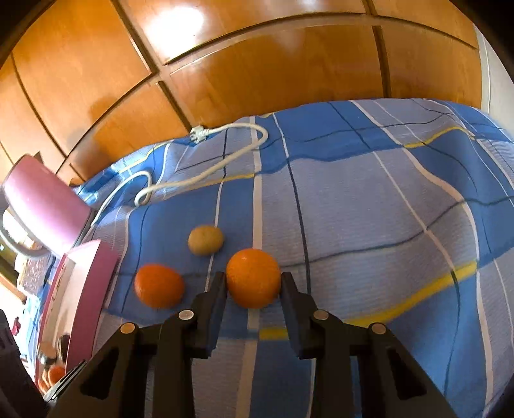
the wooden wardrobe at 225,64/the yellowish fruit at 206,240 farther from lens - The wooden wardrobe
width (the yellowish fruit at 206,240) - 0.030 meters
